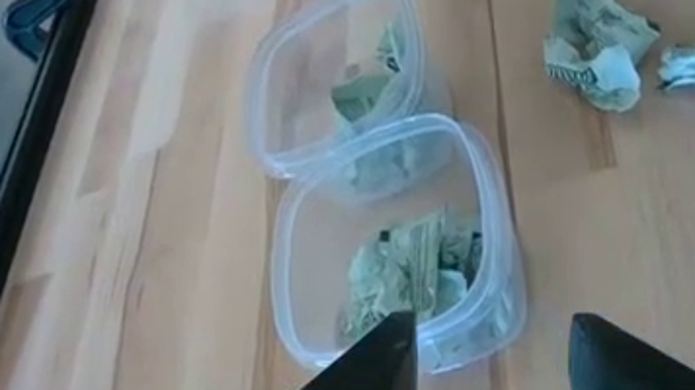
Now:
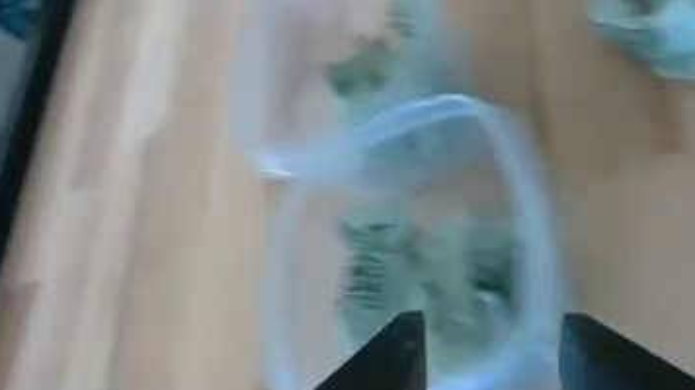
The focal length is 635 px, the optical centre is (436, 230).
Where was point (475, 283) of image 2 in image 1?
[442, 264]
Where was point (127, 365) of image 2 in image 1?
[135, 346]
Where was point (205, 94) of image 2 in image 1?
[212, 112]
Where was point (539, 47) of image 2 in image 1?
[503, 82]
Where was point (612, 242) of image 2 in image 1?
[555, 237]
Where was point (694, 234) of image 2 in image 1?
[617, 231]
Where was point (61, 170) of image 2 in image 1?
[71, 176]
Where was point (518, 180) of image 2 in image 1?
[480, 179]
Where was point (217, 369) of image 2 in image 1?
[220, 346]
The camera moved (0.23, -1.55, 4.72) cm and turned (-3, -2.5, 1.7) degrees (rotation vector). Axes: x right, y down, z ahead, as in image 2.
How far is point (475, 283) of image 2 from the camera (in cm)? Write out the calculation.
In image 1: (442, 264)
Lens distortion: small
Without the rotation = (442, 264) rotated by (3, 2.5, -1.7) degrees = (470, 230)
Parallax in y = 230 - 283 = -53 px
Pixels from centre = 230 - 230 = 0 px
Depth = (focal length · move down - pixels from centre · move ahead) / parallax = (635 · (-1.55) - 0 · 4.72) / (-53) = (-984.25 - 0) / (-53) = -984.25 / (-53) = 18.6 cm
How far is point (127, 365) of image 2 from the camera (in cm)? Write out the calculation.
In image 1: (135, 346)
Lens distortion: small
Without the rotation = (135, 346) rotated by (3, 2.5, -1.7) degrees = (174, 318)
Parallax in x = 174 - 127 = 47 px
Pixels from centre = 174 - 436 = -262 px
Depth = (focal length · move right - pixels from centre · move ahead) / parallax = (635 · 0.23 - (-262) · 4.72) / 47 = (146.05 - (-1236.64)) / 47 = 1382.69 / 47 = 29.4 cm
